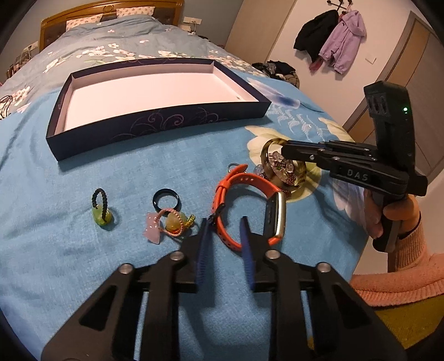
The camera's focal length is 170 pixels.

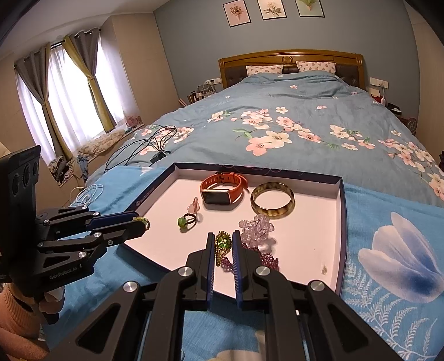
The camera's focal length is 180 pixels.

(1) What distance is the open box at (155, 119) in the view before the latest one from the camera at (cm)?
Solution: 15.8 cm
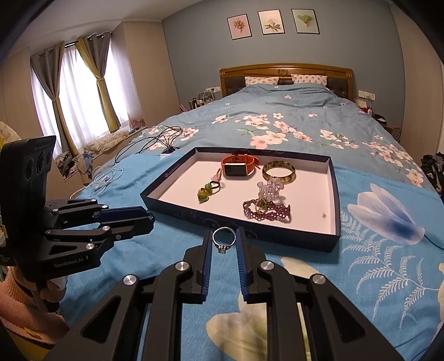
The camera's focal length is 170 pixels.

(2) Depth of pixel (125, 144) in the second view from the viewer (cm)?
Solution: 100.9 cm
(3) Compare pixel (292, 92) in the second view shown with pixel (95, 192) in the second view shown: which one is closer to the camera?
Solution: pixel (95, 192) in the second view shown
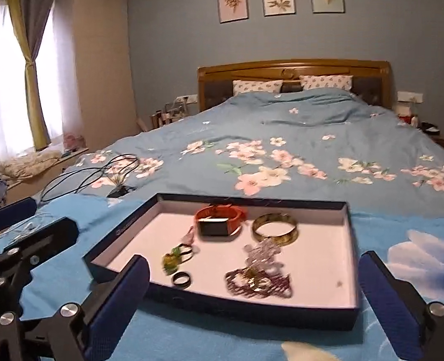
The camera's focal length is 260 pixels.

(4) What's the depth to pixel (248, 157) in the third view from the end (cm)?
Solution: 47.8 cm
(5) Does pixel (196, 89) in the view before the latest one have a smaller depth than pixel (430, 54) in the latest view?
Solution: no
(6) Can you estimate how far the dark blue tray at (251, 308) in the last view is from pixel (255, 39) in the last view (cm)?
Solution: 243.2 cm
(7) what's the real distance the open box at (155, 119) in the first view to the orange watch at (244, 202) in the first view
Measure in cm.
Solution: 12.1 cm
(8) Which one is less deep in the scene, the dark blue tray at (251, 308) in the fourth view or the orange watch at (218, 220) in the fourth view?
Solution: the dark blue tray
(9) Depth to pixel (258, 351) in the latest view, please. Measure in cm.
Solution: 17.4 cm
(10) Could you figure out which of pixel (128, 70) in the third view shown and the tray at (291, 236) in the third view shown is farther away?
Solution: pixel (128, 70) in the third view shown
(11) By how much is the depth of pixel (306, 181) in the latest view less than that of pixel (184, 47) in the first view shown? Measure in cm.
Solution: 14.1 cm
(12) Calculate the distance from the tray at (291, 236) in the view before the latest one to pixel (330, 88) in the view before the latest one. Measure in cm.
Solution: 212.0 cm
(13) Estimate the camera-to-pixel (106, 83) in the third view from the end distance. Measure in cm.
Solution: 191.4 cm
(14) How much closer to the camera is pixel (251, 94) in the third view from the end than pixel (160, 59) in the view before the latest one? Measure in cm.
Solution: 82.4 cm
